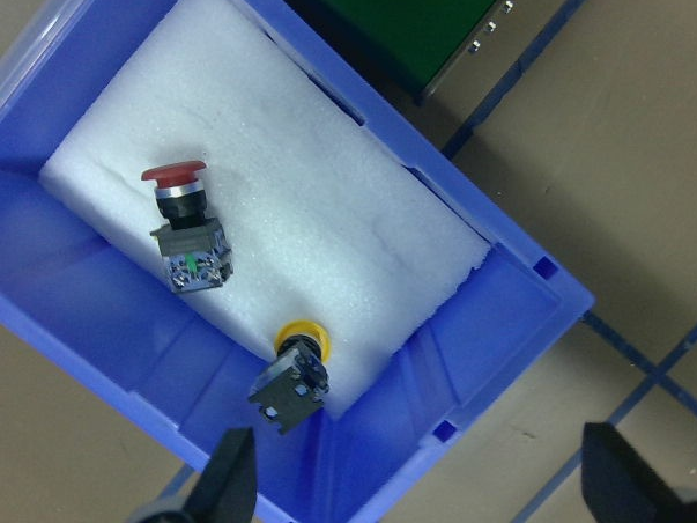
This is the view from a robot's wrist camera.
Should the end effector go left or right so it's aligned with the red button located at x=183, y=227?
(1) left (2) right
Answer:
1
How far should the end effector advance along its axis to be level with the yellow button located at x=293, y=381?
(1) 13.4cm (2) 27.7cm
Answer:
1
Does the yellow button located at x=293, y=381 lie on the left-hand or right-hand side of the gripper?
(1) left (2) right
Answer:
1
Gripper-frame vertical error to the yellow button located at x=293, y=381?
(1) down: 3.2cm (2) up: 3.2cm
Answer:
1
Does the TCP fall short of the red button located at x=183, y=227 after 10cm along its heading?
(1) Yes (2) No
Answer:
1
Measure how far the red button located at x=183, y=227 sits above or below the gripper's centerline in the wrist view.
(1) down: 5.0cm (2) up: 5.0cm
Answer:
2
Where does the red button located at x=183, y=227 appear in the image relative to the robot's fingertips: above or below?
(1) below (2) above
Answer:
2
